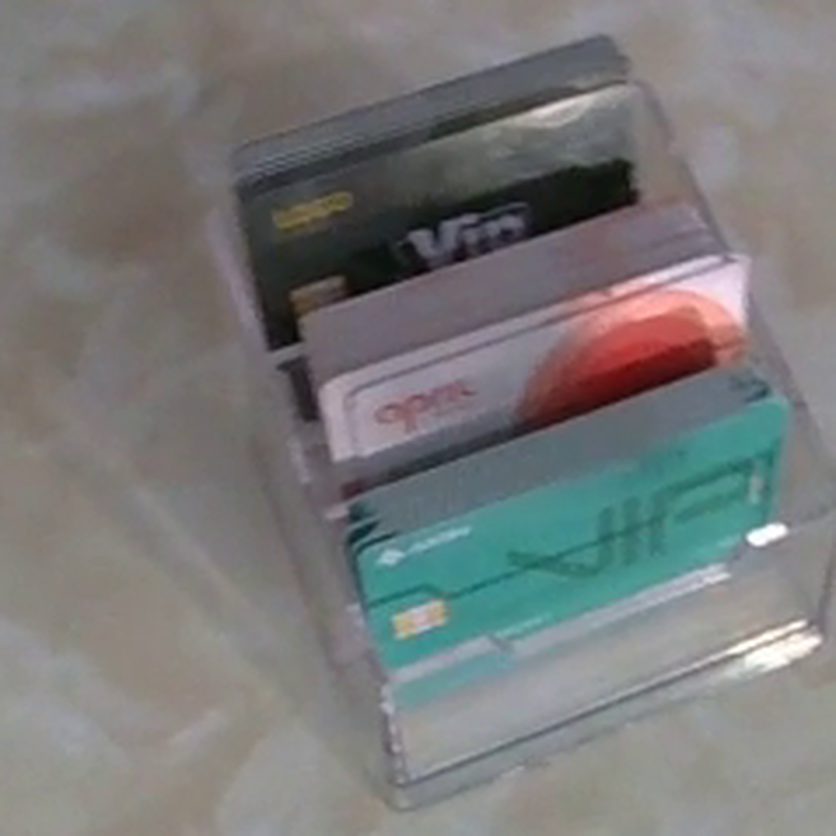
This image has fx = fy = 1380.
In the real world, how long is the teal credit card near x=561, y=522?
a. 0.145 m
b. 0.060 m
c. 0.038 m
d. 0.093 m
d
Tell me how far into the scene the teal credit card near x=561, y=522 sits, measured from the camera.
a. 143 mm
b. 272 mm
b
